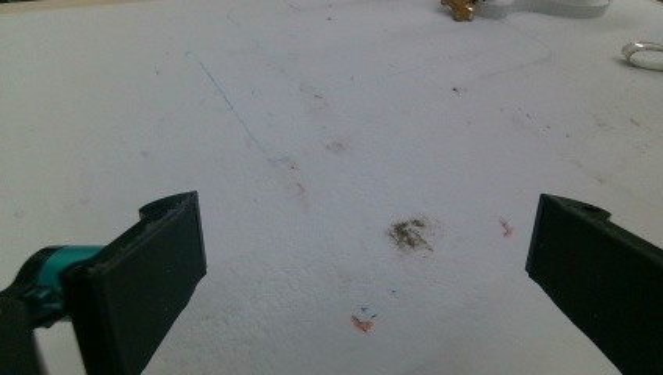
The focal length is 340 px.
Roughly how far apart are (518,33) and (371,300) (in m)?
0.37

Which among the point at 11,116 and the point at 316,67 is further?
the point at 316,67

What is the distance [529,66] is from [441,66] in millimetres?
92

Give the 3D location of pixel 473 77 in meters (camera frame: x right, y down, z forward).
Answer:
(0.123, -0.097, 0.295)

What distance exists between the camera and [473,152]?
0.741ft

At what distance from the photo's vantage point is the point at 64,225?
0.16 metres

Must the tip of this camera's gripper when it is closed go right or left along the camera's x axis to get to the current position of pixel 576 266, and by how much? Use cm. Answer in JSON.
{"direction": "right", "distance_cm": 4.8}

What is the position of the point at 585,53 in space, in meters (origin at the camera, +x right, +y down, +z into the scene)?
(0.268, -0.141, 0.355)

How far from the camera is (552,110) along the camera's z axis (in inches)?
10.72

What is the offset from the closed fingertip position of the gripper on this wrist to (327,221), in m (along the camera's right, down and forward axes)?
(-0.012, 0.010, 0.064)

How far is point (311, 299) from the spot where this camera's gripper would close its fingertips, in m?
0.06

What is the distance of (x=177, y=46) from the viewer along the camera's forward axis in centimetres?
28.1

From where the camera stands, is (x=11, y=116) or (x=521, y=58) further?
(x=521, y=58)

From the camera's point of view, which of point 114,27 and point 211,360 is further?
point 114,27

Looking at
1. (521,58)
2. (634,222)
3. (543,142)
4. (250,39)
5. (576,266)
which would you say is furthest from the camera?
(521,58)

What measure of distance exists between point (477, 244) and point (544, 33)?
13.09 inches

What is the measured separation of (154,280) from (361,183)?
0.14 m

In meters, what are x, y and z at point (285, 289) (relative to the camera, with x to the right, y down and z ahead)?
(-0.020, 0.045, 0.150)

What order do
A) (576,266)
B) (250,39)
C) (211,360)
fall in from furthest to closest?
(250,39)
(211,360)
(576,266)

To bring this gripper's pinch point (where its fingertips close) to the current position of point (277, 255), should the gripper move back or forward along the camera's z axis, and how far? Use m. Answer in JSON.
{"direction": "forward", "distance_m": 0.047}

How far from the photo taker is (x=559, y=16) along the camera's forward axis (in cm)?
42.4

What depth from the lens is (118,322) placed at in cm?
5.6

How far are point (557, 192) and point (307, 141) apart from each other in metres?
0.16

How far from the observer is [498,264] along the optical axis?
0.554 feet

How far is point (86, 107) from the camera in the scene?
21.9 cm

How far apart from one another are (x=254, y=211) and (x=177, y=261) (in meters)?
0.10

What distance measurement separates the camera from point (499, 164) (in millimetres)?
220
